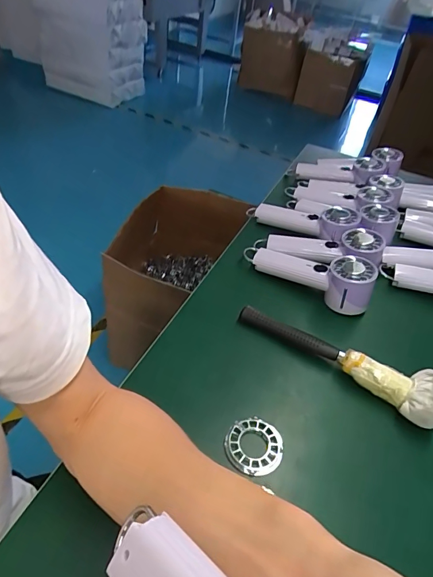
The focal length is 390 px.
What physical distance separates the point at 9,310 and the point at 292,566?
0.21 m

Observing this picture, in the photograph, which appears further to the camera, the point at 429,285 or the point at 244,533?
the point at 429,285

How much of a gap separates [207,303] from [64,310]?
0.27 m

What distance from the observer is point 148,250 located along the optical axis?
1402 mm

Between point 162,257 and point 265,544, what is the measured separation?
1281mm

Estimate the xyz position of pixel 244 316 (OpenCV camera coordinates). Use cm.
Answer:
(3.8, 3.8, 52.4)

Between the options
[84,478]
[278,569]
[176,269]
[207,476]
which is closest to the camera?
[278,569]

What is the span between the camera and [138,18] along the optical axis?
7.797 feet

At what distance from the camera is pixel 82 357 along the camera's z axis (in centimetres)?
30.1

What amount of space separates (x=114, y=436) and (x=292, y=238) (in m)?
0.45

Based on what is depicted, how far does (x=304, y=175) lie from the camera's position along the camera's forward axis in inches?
32.34

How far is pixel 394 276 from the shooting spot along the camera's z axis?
619 millimetres

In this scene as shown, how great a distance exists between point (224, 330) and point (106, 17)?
242.3 cm

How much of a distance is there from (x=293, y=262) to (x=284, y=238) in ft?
0.22

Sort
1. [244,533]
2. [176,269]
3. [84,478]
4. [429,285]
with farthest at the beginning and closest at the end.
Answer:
[176,269]
[429,285]
[84,478]
[244,533]

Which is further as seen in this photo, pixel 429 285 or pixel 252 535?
pixel 429 285

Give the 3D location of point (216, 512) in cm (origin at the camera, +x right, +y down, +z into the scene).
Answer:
(0.0, 11.6, 20.1)

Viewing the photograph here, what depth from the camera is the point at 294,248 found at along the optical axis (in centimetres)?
62.0

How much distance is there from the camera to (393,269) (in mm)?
624

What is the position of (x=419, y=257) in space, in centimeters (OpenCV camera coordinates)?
(33.4, -5.1, 63.9)

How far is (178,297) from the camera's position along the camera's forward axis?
3.063 ft

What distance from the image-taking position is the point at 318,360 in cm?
49.0
